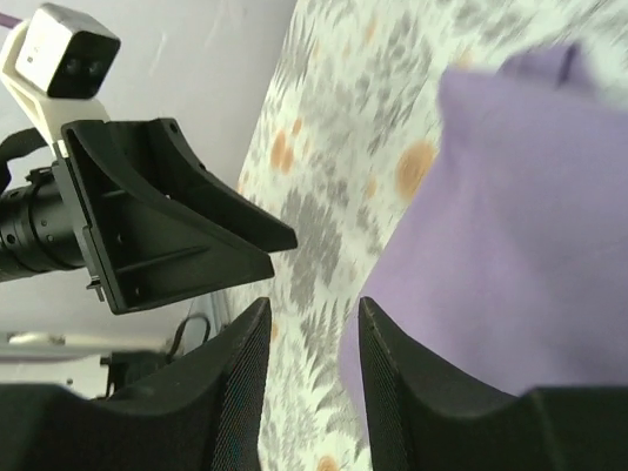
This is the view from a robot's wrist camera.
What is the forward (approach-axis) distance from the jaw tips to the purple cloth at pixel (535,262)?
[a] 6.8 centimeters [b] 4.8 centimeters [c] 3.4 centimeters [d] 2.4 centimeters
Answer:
b
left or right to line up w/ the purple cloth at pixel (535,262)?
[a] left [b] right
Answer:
b
